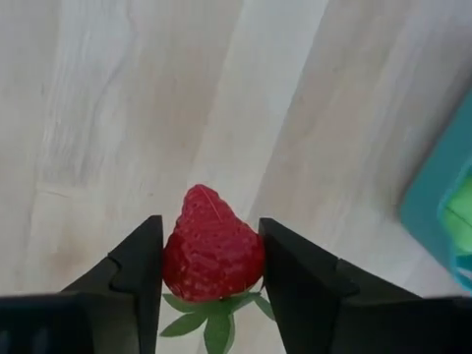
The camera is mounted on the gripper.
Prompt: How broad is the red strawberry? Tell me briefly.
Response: Best guess: 2.7 cm.

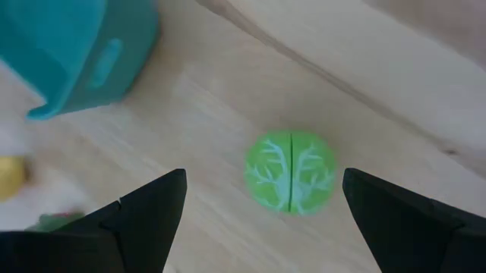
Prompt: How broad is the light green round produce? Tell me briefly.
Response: Best guess: 4.4 cm.

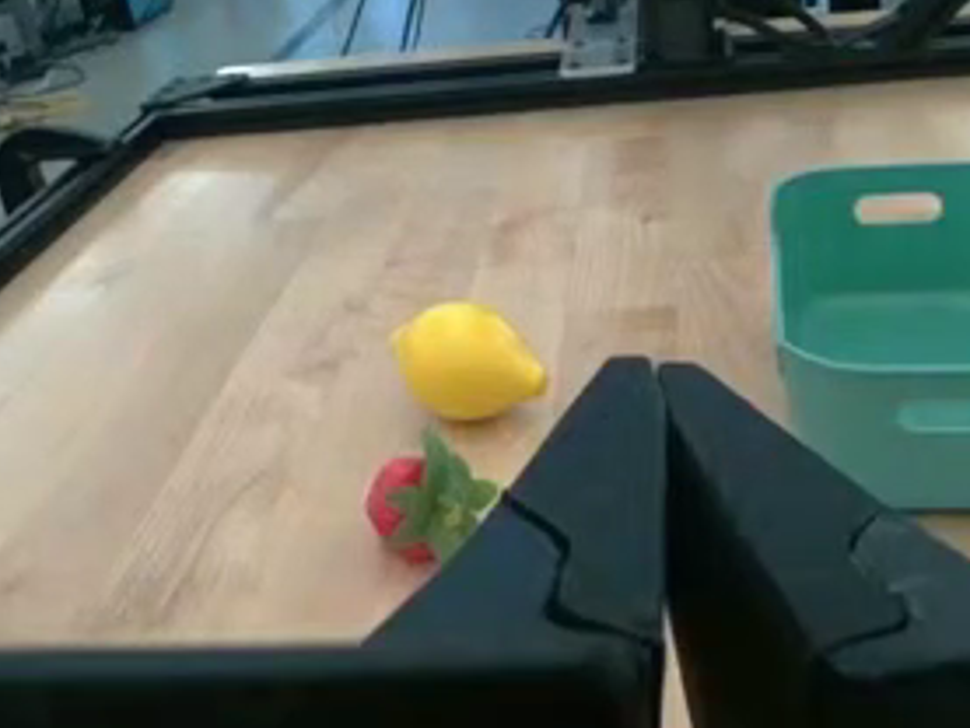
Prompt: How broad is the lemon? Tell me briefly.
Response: Best guess: 4.2 cm.

